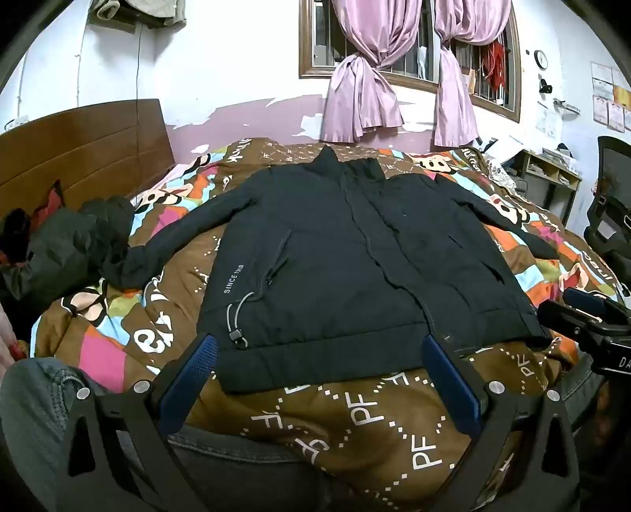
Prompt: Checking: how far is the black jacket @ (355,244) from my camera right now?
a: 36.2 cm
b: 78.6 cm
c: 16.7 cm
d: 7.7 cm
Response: a: 36.2 cm

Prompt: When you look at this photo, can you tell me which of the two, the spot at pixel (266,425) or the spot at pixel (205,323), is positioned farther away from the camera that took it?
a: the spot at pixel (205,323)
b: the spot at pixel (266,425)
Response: a: the spot at pixel (205,323)

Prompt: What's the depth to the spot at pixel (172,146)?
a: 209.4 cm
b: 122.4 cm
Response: b: 122.4 cm

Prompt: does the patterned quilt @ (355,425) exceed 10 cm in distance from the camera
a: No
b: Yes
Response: b: Yes

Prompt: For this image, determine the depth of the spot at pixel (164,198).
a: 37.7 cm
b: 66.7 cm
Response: b: 66.7 cm

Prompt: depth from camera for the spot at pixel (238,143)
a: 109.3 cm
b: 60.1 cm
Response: a: 109.3 cm

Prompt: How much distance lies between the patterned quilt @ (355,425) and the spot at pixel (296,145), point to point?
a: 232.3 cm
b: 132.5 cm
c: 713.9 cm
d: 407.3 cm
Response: b: 132.5 cm

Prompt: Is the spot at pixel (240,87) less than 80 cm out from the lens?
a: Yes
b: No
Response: b: No

